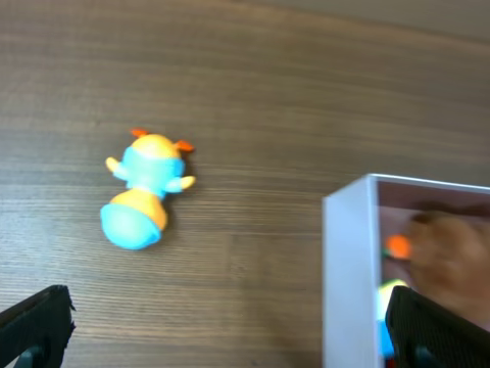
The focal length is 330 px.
The gap between the jaw tips and the plush near (481, 262) is about 273 mm.
In the left-right direction, the box near (370, 209) is displaced from the claw by 106 mm to the right.
The distance between the camera and the box near (370, 209) comes out to 252 mm.
